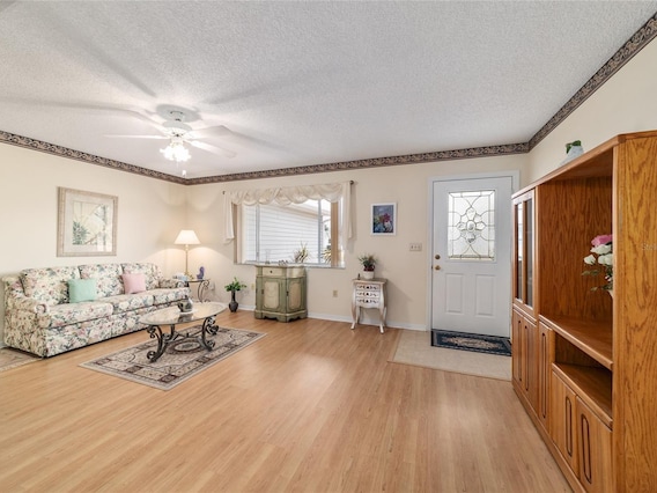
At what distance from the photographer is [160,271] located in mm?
5195

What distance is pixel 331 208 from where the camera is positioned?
480 centimetres

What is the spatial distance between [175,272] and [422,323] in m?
4.58

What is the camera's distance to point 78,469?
155cm

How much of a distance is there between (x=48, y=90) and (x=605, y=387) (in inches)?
169

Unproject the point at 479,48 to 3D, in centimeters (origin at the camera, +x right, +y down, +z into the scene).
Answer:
(97, -129, 197)

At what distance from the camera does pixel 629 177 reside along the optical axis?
3.94ft

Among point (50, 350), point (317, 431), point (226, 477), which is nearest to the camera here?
point (226, 477)

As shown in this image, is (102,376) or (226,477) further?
(102,376)

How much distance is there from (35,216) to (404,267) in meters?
4.99

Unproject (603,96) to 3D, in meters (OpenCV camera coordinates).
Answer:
(2.03, -1.11, 2.31)

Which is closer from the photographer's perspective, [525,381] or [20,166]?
[525,381]

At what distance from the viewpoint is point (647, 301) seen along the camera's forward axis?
119 cm

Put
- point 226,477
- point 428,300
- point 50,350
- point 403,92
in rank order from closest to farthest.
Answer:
point 226,477
point 403,92
point 50,350
point 428,300

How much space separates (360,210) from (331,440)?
3328 millimetres

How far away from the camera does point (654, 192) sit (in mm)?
1191

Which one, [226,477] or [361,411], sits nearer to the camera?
[226,477]

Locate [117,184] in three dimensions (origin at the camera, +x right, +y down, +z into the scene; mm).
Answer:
(-3376, -990, 4523)

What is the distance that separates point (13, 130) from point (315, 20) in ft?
12.7

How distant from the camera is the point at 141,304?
3977 mm

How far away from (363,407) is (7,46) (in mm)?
3487

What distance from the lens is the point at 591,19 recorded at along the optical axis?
1.76m

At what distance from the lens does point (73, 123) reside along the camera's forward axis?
3018 millimetres
